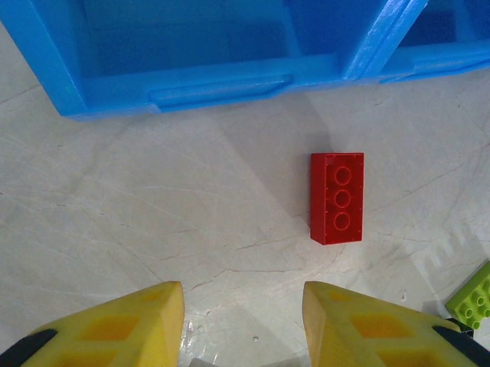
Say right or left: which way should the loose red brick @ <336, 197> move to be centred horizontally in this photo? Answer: left
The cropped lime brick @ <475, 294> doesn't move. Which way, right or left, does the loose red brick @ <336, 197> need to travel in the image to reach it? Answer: right
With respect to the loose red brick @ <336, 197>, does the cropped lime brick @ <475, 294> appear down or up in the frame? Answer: down
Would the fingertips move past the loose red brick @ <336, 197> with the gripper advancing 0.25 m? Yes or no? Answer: yes
